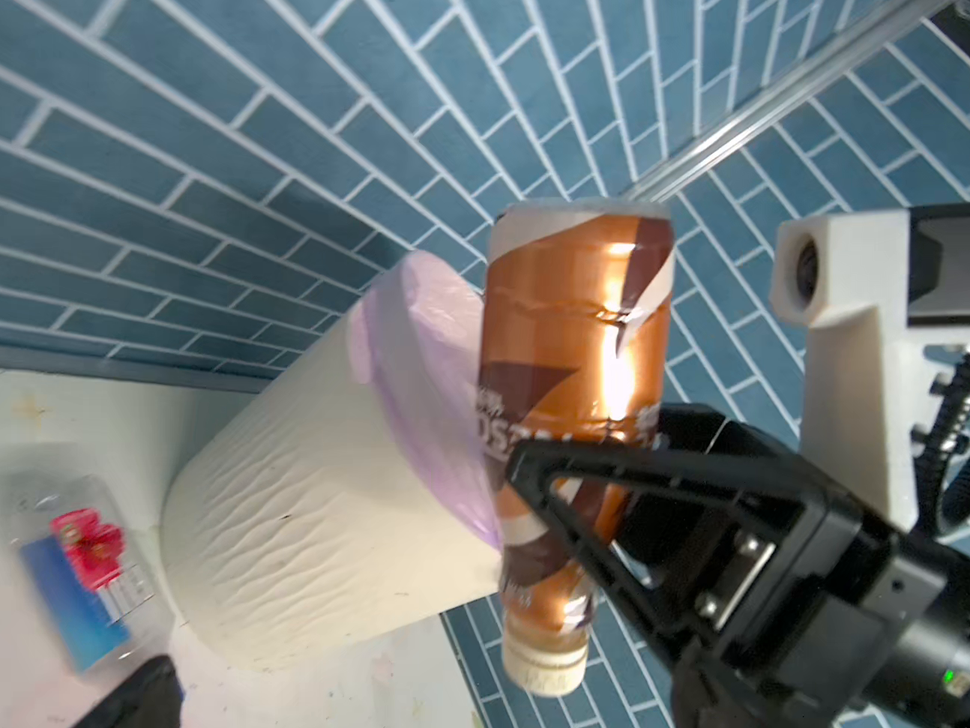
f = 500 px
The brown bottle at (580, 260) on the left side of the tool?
no
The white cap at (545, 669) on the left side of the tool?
no
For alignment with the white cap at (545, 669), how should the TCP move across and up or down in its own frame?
4.7 centimetres right and 8.5 centimetres down
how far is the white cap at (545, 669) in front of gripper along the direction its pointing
6.0 centimetres
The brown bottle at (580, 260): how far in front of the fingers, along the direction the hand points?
9.1 centimetres
